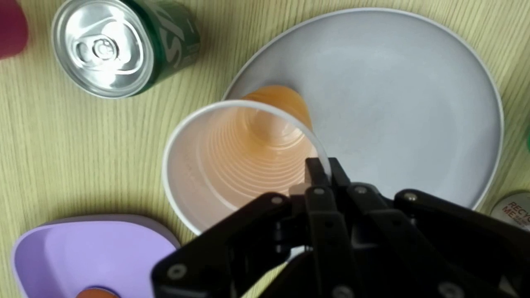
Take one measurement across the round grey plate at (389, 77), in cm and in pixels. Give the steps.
Actual size ~ 23.3 cm
Edge pixels: (285, 32), (496, 165)
Apparent size = sqrt((496 - 285)**2 + (165 - 32)**2) = 249 px
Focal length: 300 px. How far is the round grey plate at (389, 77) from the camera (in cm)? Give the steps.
Depth = focal length * actual size / apparent size = 300 * 23.3 / 249 = 28.1 cm
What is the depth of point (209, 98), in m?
0.279
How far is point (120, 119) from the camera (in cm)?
28.9
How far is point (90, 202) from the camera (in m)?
0.326
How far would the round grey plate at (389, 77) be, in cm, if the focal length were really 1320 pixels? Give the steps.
Depth = focal length * actual size / apparent size = 1320 * 23.3 / 249 = 123.5 cm
